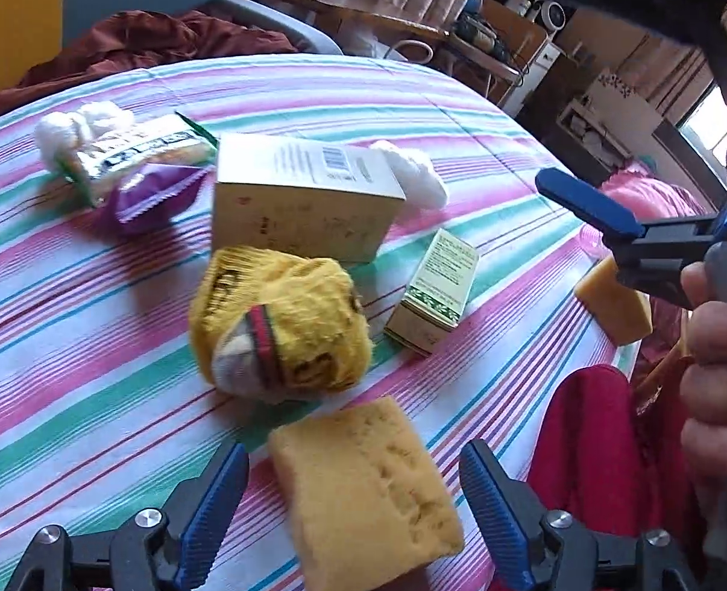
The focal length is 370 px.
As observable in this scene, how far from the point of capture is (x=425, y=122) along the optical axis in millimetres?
406

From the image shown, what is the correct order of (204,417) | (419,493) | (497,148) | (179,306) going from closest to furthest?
1. (419,493)
2. (204,417)
3. (179,306)
4. (497,148)

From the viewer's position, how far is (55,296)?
13.9cm

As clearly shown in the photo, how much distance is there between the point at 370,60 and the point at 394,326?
1.640 ft

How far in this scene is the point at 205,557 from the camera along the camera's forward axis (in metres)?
0.066

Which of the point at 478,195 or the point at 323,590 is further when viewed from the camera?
the point at 478,195

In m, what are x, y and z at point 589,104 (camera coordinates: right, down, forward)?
(1.616, -1.432, 2.048)

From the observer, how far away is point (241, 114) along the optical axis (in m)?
0.287

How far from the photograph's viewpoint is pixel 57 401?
113 mm

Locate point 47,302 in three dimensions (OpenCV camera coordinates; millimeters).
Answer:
(-157, -3, 136)

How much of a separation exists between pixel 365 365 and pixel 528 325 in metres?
0.157

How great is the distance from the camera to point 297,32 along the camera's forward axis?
544 millimetres

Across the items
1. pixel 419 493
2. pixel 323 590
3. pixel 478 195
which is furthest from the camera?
pixel 478 195

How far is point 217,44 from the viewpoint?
18.91 inches

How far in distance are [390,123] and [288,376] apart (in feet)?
1.077

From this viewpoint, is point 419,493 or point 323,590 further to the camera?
point 419,493

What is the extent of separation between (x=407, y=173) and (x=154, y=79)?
0.280 meters

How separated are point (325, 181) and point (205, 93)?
0.733ft

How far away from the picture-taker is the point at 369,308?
0.670ft

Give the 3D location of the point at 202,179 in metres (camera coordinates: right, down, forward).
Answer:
(-0.082, -0.062, 0.174)

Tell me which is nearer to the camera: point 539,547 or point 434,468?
point 539,547

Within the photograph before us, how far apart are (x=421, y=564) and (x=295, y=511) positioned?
0.047 meters

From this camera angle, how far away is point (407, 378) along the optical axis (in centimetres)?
18.4
